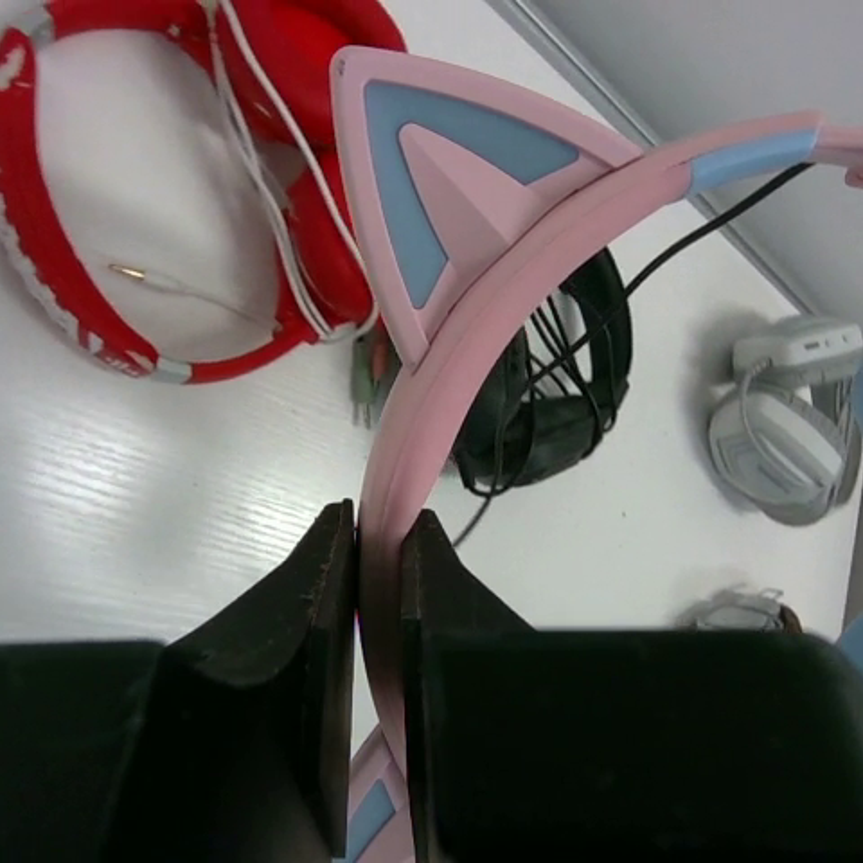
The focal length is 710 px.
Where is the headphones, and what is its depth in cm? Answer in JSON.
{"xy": [779, 448], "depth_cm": 56.0}
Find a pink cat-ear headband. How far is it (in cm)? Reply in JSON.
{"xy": [484, 187], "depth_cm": 11.6}
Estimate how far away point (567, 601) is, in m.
0.497
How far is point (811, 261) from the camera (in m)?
0.724
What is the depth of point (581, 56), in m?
0.518
